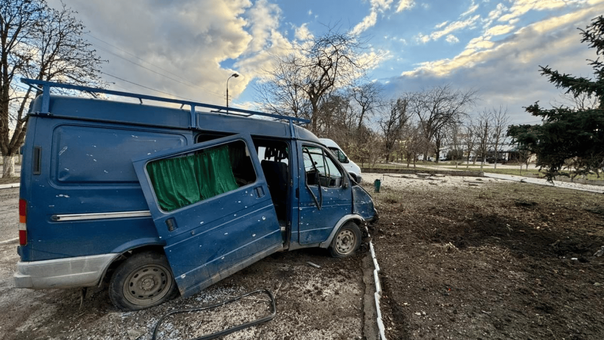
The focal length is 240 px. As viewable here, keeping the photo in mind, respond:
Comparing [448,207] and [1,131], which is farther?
[1,131]

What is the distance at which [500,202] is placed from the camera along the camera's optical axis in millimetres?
9383

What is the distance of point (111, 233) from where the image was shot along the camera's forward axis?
8.43 ft

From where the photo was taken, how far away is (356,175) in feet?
35.9

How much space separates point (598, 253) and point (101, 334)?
305 inches

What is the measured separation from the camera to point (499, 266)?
3.99 m

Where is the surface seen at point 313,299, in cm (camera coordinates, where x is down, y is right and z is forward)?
(171, 15, 314)

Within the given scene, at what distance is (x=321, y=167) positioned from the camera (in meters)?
4.56

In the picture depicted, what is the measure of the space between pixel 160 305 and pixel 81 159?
194cm

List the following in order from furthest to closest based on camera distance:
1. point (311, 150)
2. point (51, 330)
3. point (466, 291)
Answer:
point (311, 150), point (466, 291), point (51, 330)

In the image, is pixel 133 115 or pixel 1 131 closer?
pixel 133 115

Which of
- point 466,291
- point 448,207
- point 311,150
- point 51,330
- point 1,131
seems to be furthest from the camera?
point 1,131

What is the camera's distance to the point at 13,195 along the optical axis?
9.51 m

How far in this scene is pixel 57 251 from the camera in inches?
95.2

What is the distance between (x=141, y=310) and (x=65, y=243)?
1124 millimetres

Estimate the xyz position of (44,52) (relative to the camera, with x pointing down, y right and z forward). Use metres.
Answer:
(-6.65, -14.65, 13.52)

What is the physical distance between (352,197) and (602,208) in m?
9.72

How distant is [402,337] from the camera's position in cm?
244

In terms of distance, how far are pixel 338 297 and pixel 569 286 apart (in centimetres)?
330

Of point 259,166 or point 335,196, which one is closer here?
point 259,166

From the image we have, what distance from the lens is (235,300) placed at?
3068mm

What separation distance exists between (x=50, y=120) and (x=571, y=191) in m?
19.4

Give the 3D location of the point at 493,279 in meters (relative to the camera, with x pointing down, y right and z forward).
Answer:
(1.64, 2.87, 3.56)
